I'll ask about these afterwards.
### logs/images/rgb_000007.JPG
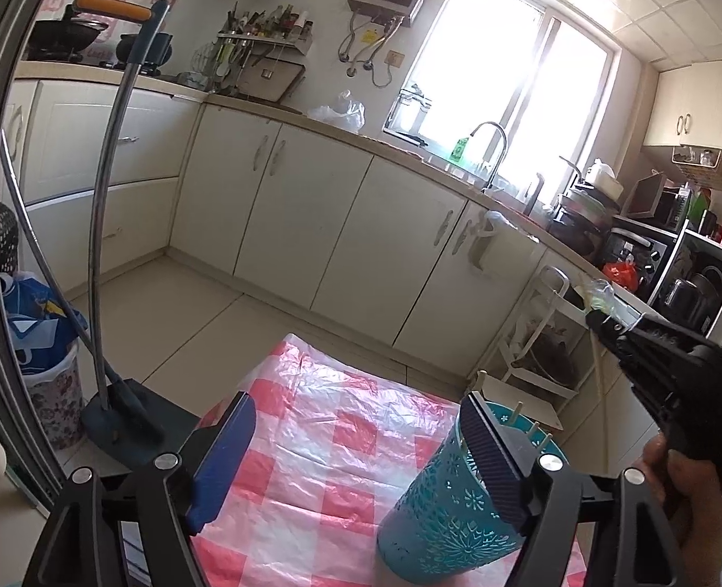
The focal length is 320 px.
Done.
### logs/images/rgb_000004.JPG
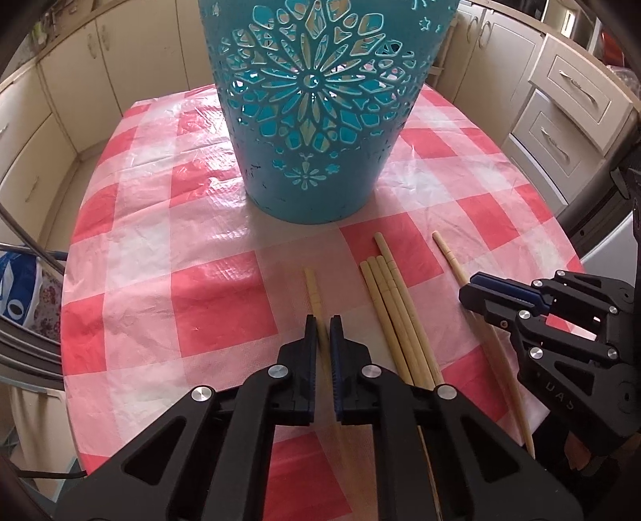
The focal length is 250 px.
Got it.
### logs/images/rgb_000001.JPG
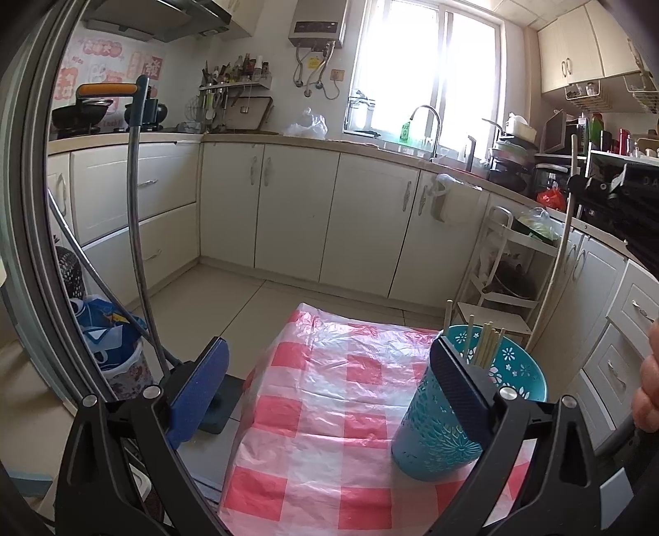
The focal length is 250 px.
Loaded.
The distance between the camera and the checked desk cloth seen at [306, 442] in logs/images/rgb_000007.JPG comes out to 32.8 cm.
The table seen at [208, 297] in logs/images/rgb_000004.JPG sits 13.2 cm from the camera.
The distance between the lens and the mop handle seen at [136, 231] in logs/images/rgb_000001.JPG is 32.8 cm.
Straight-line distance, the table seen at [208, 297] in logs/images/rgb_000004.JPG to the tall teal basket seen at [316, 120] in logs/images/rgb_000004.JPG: 10.9 cm.
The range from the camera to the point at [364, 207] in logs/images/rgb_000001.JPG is 115.1 cm.
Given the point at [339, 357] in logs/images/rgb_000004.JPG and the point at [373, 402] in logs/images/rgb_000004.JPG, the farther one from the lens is the point at [339, 357] in logs/images/rgb_000004.JPG.
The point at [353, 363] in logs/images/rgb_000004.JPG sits 8.5 cm from the camera.
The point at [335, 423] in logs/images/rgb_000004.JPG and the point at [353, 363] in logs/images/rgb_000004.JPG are 4.8 cm apart.
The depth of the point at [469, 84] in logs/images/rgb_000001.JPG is 125.7 cm.
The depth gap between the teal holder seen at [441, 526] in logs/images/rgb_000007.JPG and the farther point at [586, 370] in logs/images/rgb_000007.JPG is 86.2 cm.
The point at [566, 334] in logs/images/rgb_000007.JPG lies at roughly 115.6 cm from the camera.
